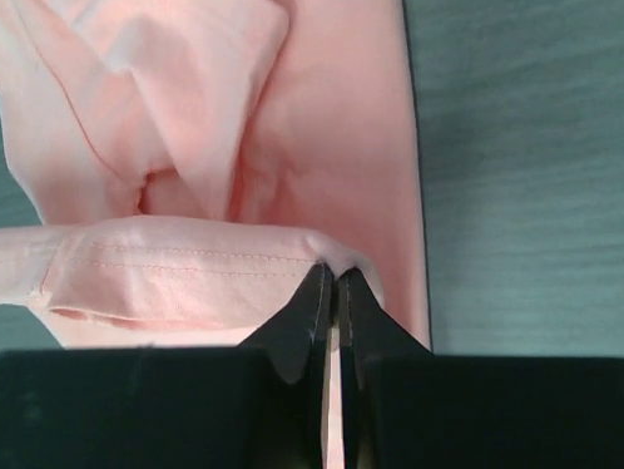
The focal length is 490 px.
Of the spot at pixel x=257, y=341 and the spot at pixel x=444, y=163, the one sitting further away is the spot at pixel x=444, y=163.
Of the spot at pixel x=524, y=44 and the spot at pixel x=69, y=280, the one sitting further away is the spot at pixel x=69, y=280.
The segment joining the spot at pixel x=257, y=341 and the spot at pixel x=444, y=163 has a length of twelve centimetres.
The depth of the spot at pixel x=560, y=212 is seventeen centimetres.
